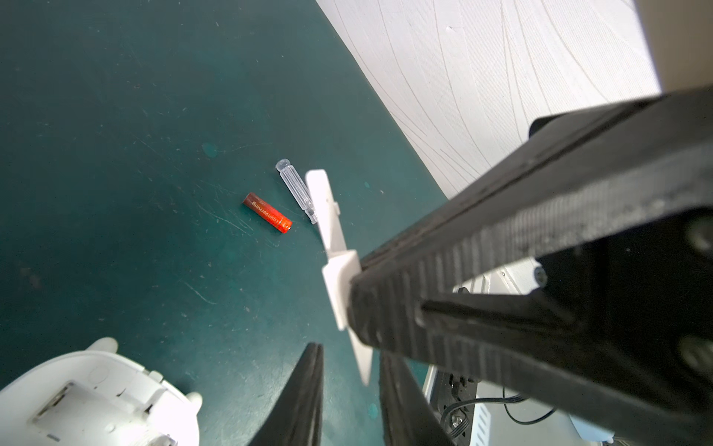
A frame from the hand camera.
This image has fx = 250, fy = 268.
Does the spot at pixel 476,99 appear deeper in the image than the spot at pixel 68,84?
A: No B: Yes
B: Yes
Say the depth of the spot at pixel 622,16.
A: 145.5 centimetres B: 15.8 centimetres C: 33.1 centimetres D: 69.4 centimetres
C: 33.1 centimetres
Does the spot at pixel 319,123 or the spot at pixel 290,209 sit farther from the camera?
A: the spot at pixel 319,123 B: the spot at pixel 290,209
A: the spot at pixel 319,123
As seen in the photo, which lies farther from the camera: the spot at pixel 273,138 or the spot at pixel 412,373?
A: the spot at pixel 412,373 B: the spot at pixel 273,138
B: the spot at pixel 273,138
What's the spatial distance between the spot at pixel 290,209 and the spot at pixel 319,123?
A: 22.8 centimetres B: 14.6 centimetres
B: 14.6 centimetres
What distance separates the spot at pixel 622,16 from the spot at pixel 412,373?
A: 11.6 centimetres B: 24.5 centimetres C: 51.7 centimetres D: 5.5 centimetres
C: 51.7 centimetres
